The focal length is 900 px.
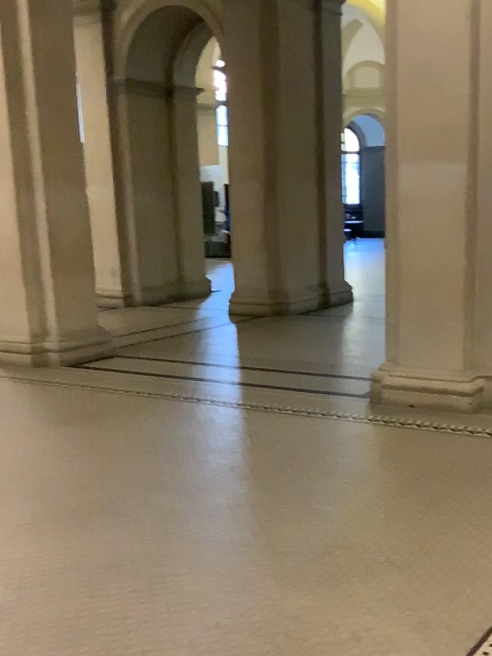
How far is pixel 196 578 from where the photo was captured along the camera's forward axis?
11.9 feet

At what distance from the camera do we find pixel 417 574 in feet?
11.7

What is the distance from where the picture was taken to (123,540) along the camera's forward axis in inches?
160

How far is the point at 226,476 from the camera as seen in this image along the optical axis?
492 cm

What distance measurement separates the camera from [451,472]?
15.8 ft

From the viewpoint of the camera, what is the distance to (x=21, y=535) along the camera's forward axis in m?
4.17

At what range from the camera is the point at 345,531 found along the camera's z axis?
13.3 feet
